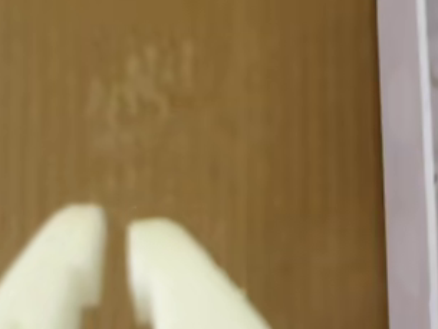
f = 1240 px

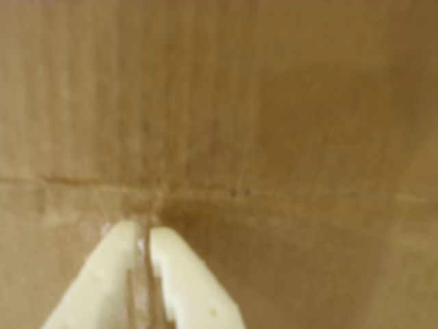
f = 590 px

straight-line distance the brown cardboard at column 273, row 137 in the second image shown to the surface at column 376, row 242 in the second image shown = 2.5 centimeters
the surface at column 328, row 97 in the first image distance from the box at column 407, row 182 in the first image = 4.1 centimeters
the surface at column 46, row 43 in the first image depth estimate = 27.4 centimeters
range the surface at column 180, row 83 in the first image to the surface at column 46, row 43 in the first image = 3.2 centimeters
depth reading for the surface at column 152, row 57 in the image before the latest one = 27.1 centimeters
